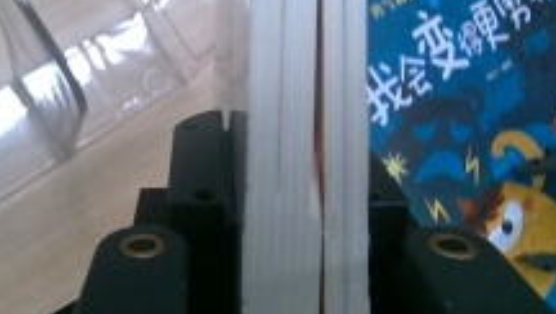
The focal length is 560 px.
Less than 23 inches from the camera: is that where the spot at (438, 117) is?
Yes
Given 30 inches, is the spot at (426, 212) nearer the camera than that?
Yes
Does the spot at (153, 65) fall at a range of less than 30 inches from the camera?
Yes
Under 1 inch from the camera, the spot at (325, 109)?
No
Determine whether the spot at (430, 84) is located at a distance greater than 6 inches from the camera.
Yes
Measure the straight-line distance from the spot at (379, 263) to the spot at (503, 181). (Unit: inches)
It comes to 11.3 inches.
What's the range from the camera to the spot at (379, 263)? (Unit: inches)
The depth is 3.3 inches.
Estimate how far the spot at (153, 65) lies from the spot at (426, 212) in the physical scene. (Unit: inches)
Estimated: 6.7 inches.
